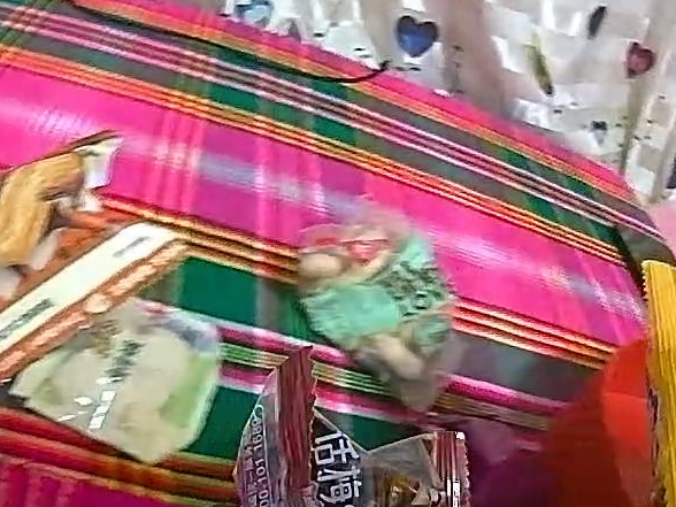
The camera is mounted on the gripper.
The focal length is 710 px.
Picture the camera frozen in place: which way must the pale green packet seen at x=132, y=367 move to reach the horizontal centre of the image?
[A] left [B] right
B
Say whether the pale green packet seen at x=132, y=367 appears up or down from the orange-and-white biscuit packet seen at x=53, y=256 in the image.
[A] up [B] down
B
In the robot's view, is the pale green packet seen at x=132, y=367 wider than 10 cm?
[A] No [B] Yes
A
